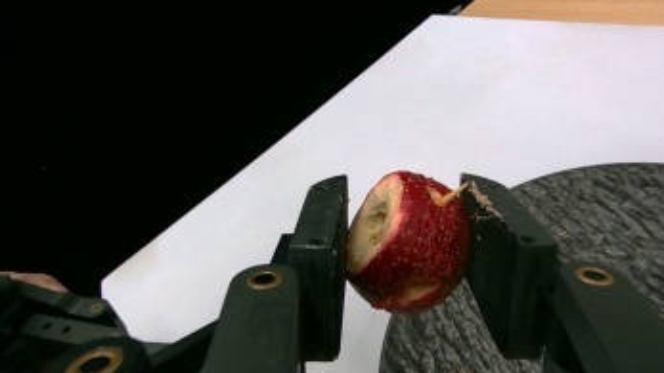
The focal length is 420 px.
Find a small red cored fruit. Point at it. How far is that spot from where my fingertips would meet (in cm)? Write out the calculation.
Where the fingertips would meet: at (407, 199), depth: about 11.2 cm
Small red cored fruit: at (410, 228), depth: about 8.0 cm
Ahead = object depth - fingertip depth = 8.0 - 11.2 = -3.2 cm
Right of the fingertips: about -0.2 cm
Down from the fingertips: about 0.4 cm
Distance = sqrt(ahead^2 + right^2 + down^2) = sqrt((-3.2)^2 + (-0.2)^2 + 0.4^2) = 3.2 cm
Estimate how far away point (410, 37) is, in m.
0.514
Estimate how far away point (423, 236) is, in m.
0.080
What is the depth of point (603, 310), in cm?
5.7
